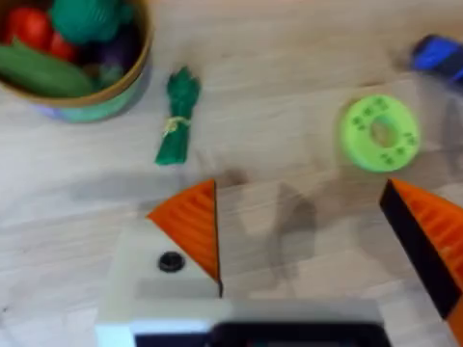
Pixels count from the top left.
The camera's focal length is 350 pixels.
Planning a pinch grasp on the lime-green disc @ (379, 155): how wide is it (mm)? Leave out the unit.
89
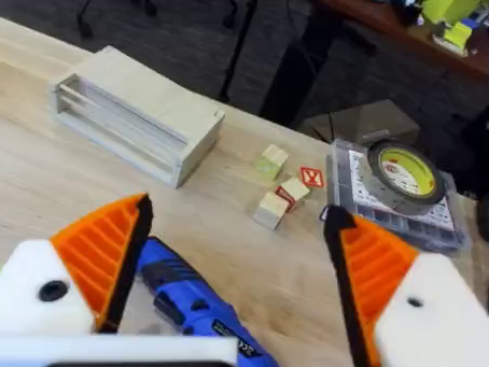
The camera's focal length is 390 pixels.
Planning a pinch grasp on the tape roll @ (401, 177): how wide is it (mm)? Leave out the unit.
108
